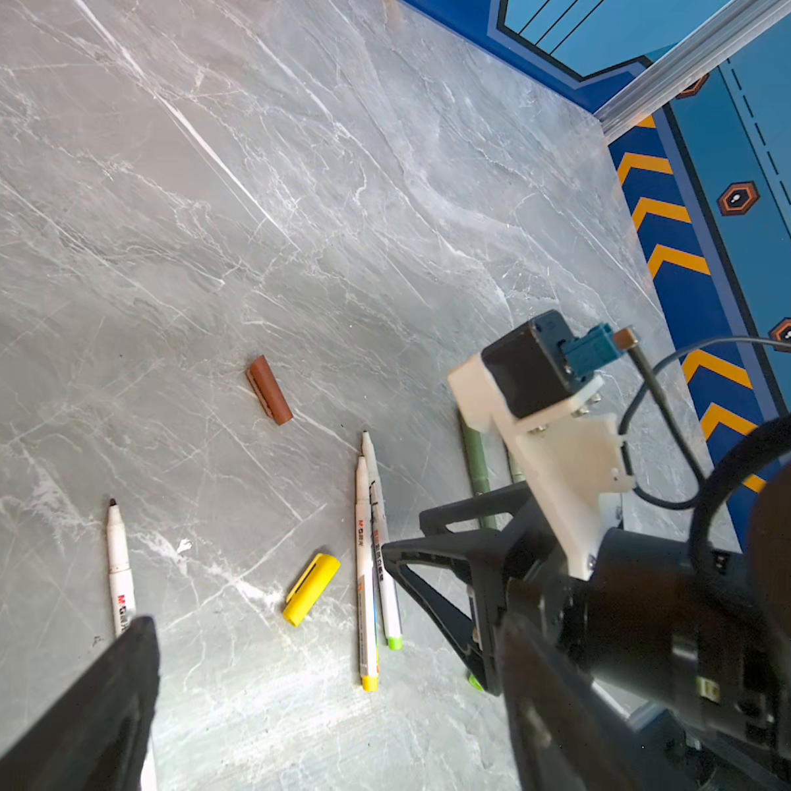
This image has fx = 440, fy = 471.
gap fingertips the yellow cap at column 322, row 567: 17.6 cm
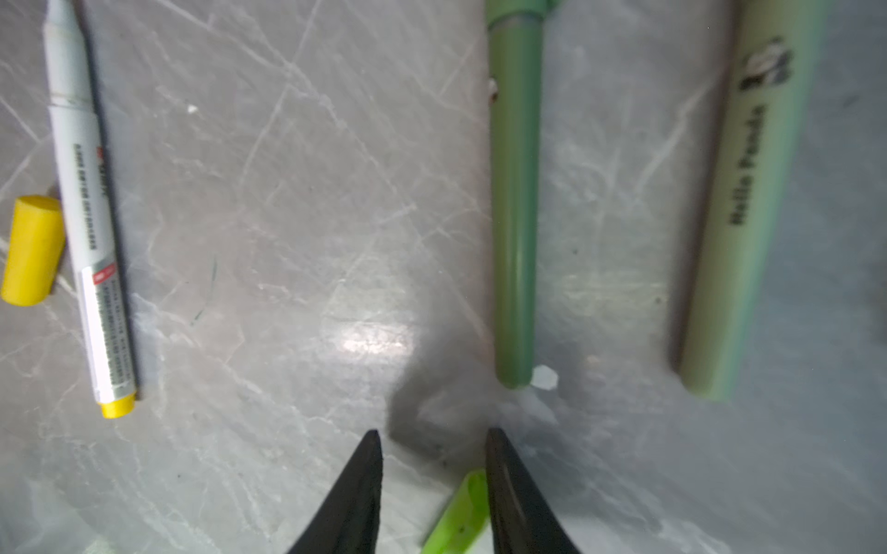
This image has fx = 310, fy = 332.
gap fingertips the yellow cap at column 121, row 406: 11.7 cm
